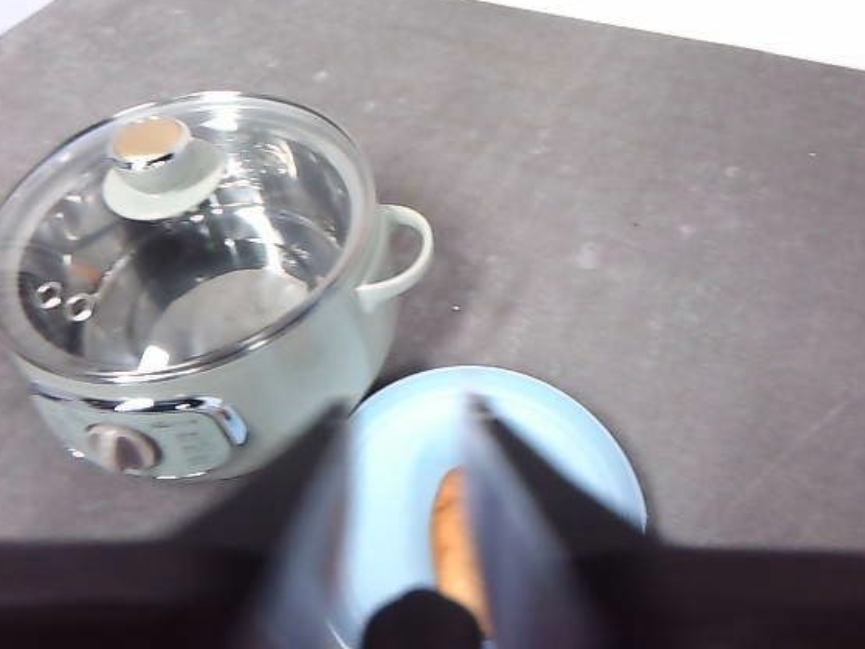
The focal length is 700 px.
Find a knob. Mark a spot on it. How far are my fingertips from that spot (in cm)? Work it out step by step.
Where the fingertips would meet: pixel (410, 410), depth ~ 13.4 cm
Knob: pixel (121, 448), depth ~ 38.8 cm
Forward = object depth - fingertip depth = 38.8 - 13.4 = 25.4 cm
Right of the fingertips ~ -16.0 cm
Down from the fingertips ~ 7.0 cm
Total distance = sqrt(forward**2 + right**2 + down**2) = sqrt(25.4**2 + (-16.0)**2 + 7.0**2) = 30.8 cm
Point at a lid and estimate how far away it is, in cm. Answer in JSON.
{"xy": [179, 231], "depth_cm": 53.0}
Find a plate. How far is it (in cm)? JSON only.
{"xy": [403, 431], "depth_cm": 46.2}
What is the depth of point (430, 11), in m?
0.822
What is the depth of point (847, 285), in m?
0.517
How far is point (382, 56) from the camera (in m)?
0.769
